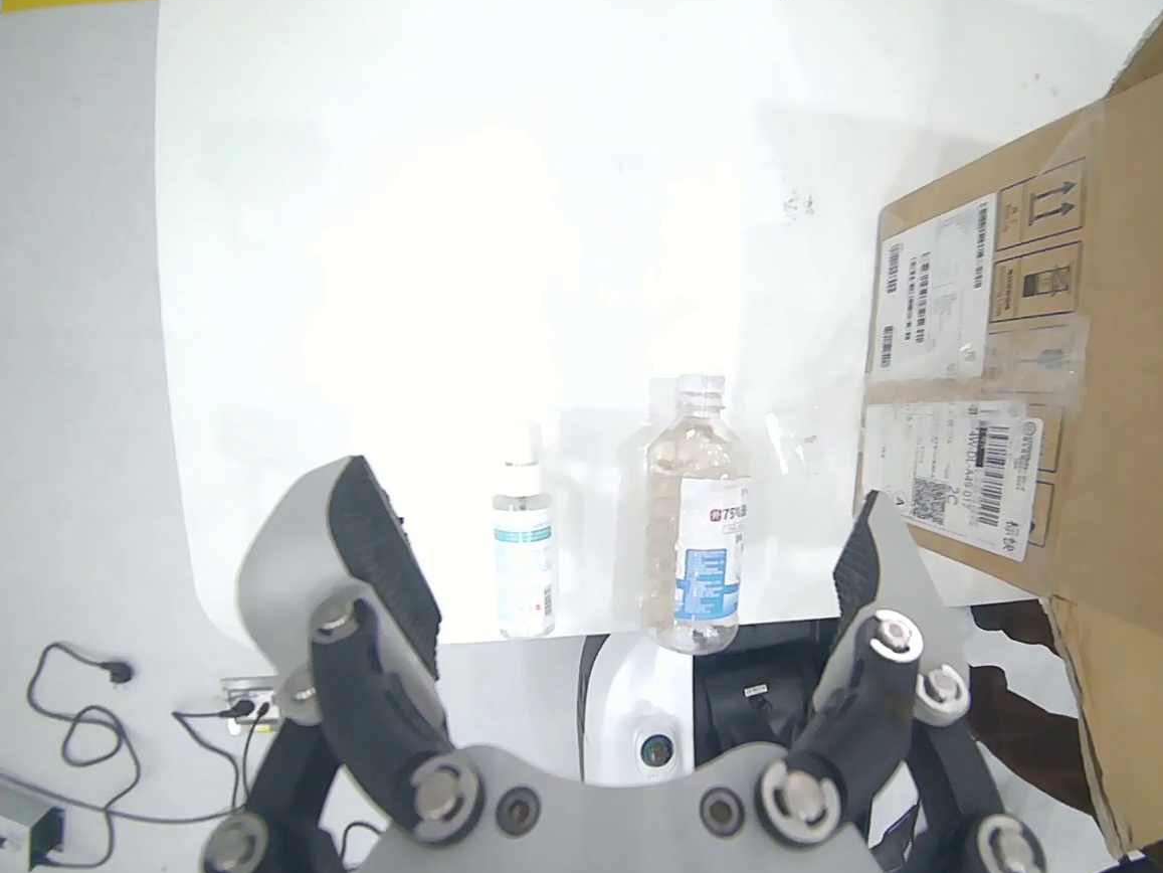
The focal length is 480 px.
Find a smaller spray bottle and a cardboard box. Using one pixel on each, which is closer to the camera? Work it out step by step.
Smaller spray bottle: pixel (520, 510), depth: about 29.9 cm
Cardboard box: pixel (1128, 329), depth: about 19.1 cm
Comparison: 19.1 < 29.9
Closer: cardboard box
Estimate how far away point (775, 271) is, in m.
0.337
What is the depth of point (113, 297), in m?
0.748
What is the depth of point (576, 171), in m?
0.303
